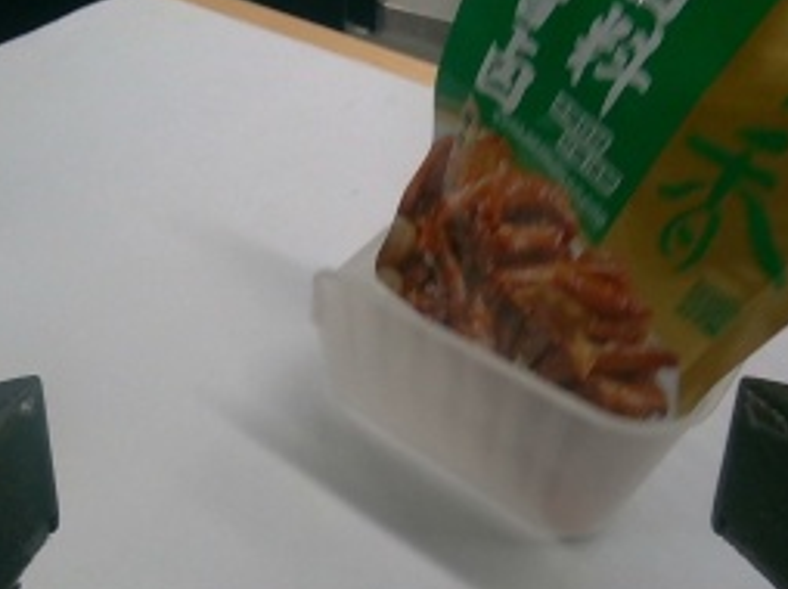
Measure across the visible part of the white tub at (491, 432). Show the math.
Physical size ≈ 12.7 cm
Opposite edges: (317, 329), (658, 464)
Size in pixels = √((658 − 317)² + (464 − 329)²) = 367 px
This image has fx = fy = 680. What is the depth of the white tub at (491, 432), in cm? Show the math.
Depth = focal length × physical size / size in pixels = 680 × 12.7 / 367 = 23.5 cm
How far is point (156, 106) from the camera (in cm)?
47.3
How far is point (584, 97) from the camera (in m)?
0.203
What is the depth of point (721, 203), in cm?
17.7
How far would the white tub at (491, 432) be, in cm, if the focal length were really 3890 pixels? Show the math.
Depth = focal length × physical size / size in pixels = 3890 × 12.7 / 367 = 134.6 cm
